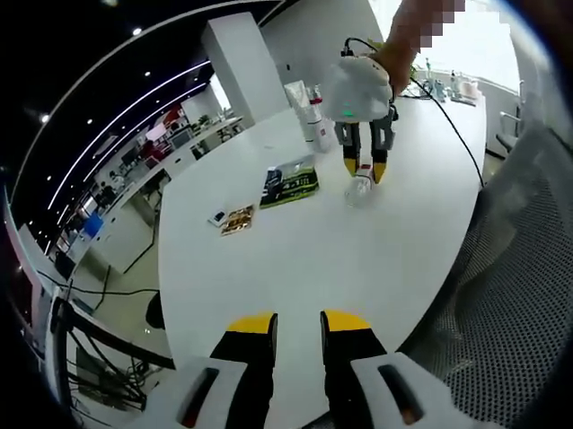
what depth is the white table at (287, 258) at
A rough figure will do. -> ~24 centimetres
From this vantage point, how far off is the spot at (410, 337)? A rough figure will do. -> ~12 centimetres
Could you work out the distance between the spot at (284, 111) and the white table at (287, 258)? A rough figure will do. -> ~115 centimetres
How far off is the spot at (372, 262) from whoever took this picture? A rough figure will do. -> ~19 centimetres
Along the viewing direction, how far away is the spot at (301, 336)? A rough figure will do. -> ~16 centimetres
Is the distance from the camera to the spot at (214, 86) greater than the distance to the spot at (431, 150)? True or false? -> true
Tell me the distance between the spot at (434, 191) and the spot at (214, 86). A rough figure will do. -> ~619 centimetres
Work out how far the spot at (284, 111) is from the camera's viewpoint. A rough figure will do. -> ~113 centimetres
